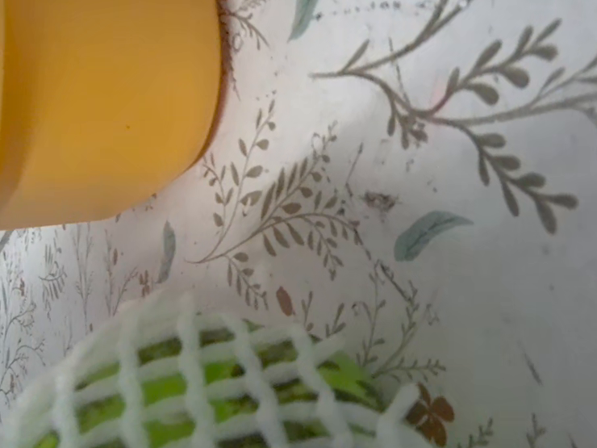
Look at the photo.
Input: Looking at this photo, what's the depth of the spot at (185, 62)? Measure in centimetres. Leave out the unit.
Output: 18.5
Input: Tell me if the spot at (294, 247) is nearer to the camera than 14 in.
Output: yes
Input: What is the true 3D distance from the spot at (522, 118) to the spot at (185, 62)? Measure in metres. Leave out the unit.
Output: 0.117
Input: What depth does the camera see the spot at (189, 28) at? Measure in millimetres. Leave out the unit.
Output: 185
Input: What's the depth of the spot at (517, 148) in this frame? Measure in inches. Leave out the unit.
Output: 4.0
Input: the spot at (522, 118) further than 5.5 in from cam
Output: no
